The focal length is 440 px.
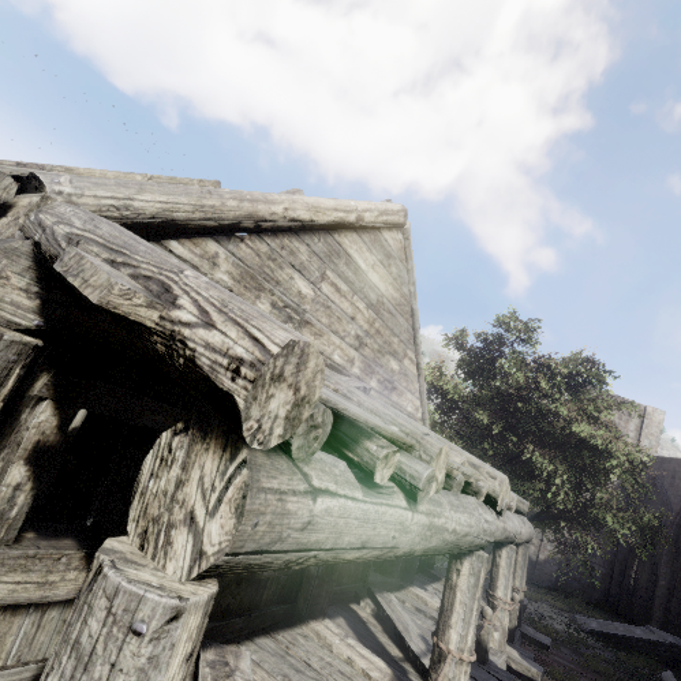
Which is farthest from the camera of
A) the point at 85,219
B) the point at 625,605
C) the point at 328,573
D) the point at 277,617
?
the point at 625,605

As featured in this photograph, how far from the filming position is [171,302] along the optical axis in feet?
6.34

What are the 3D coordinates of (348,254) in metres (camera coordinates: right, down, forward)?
(0.14, -1.23, 6.18)

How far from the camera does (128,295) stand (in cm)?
179

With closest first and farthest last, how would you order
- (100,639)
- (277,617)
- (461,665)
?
(100,639) < (461,665) < (277,617)

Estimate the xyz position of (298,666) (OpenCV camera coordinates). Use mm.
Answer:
(-433, 3506, 4867)

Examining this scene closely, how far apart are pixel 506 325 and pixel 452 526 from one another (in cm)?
1547

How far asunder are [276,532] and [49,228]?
88.5 inches

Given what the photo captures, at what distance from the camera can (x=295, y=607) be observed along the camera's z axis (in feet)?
19.0

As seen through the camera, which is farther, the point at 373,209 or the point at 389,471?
the point at 373,209

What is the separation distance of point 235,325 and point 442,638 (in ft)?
15.7

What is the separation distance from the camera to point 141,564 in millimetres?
1571

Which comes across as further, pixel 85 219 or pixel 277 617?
pixel 277 617

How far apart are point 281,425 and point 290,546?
1.73 ft

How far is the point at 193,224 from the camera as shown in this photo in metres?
4.08

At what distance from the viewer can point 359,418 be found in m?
2.59

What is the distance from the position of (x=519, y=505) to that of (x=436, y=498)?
820 centimetres

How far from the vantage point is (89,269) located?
5.97 feet

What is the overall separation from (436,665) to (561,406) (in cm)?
1171

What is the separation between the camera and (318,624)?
18.7 ft

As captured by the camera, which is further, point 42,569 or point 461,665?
point 461,665

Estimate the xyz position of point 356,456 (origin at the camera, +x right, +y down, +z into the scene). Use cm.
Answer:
(12, 75, 287)

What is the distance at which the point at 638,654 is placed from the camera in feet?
55.0
